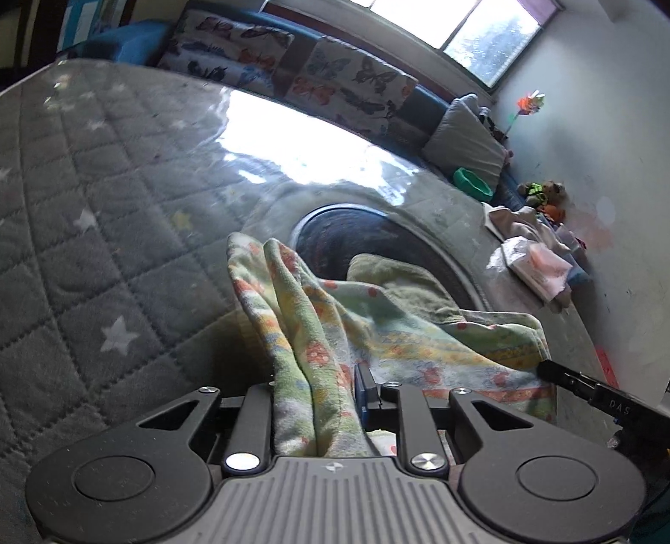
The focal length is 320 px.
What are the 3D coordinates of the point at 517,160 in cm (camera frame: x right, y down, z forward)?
(142.3, -90.6, 210.1)

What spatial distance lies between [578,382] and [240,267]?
27.9cm

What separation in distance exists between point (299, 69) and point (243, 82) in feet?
1.166

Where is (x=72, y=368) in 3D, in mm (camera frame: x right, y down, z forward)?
(-141, 48, 121)

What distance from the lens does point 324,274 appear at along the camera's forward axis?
0.875 ft

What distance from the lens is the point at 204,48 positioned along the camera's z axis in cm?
116.6

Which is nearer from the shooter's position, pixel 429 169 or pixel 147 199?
pixel 147 199

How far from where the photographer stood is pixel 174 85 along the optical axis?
1.214ft

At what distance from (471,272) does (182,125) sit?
0.409 meters

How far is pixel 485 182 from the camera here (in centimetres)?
187.6

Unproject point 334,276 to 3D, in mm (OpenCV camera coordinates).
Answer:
(0, 4, 271)

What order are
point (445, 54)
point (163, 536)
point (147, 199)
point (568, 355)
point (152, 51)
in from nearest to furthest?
1. point (163, 536)
2. point (147, 199)
3. point (568, 355)
4. point (152, 51)
5. point (445, 54)

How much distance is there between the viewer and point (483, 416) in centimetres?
7.9

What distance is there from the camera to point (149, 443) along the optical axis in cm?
5.8

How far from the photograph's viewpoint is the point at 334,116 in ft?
5.055

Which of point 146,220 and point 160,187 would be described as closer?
point 146,220

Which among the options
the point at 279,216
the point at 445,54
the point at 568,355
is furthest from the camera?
the point at 445,54

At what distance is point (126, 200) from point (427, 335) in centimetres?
25.4

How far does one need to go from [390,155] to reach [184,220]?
42.8 centimetres

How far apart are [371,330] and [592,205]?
210.2 cm

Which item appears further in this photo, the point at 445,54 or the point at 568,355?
the point at 445,54

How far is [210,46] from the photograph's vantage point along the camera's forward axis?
118.6 centimetres

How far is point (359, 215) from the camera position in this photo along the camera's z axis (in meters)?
0.354
